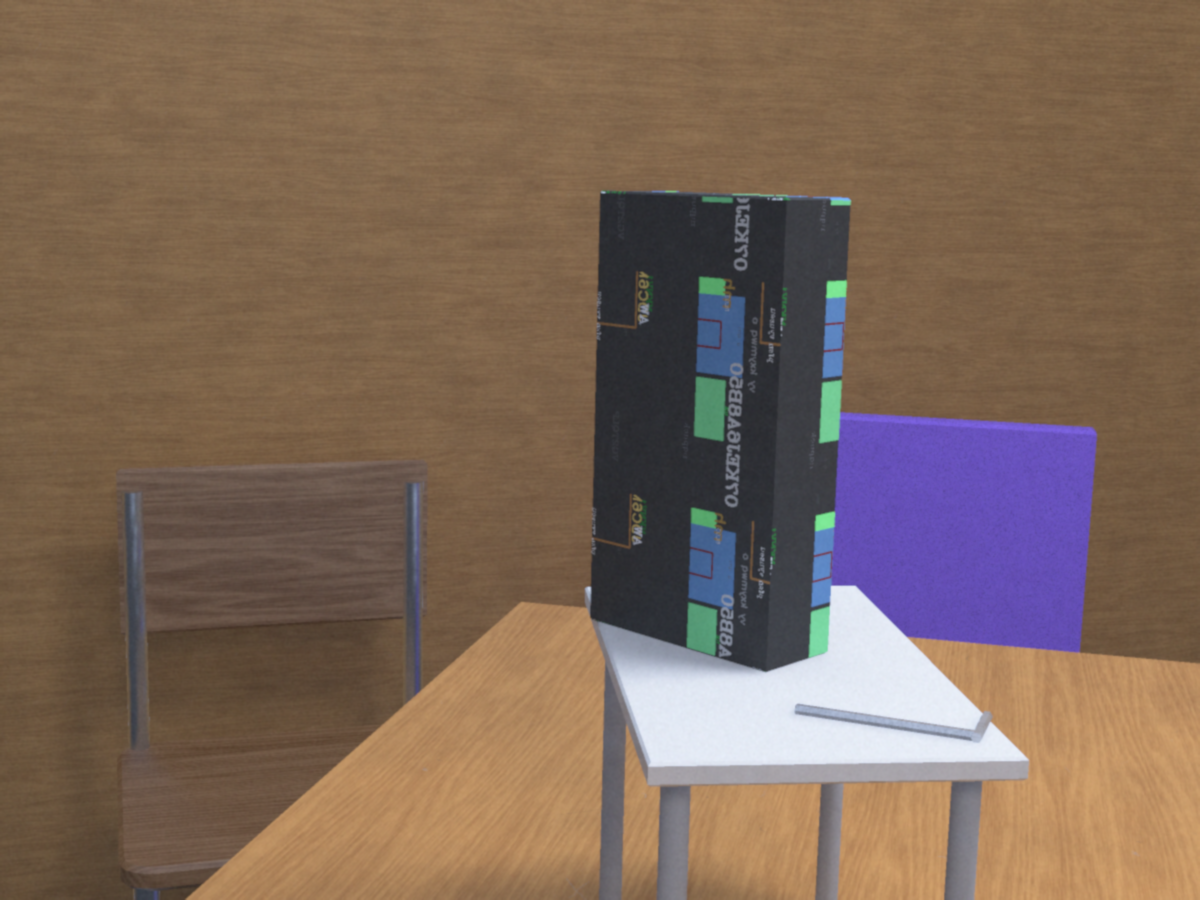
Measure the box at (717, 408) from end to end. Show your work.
True span ≈ 17.2 cm
Edge pixels: (708, 654), (725, 193)
Span in pixels = sqrt((725 - 708)^2 + (654 - 193)^2) = 461 px
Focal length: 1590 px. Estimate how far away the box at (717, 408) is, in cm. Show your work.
Depth = focal length * true span / span in pixels = 1590 * 17.2 / 461 = 59.3 cm
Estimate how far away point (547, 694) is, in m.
0.99
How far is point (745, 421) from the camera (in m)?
0.57
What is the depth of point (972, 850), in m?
0.52
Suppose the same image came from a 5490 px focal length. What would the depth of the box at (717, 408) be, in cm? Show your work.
Depth = focal length * true span / span in pixels = 5490 * 17.2 / 461 = 204.8 cm
